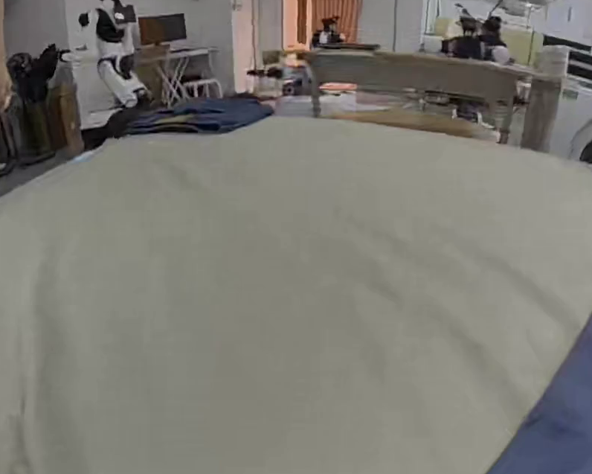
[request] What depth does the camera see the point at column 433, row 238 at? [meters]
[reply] 0.394
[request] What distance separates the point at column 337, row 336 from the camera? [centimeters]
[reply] 26.3
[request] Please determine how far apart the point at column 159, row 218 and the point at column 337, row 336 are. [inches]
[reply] 10.7
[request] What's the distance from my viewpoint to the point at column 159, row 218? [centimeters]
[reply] 45.3
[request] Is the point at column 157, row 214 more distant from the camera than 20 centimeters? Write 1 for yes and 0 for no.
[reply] 1
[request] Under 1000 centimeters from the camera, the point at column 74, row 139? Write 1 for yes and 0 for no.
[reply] 1
